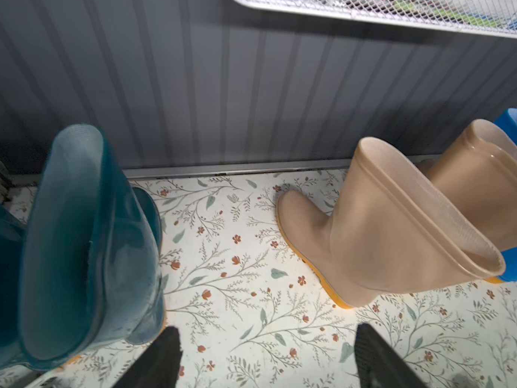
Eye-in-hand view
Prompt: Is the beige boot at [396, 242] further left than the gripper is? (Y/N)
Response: N

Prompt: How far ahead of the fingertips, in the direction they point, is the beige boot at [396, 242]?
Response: about 0.168m

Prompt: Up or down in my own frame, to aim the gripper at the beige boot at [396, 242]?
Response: down

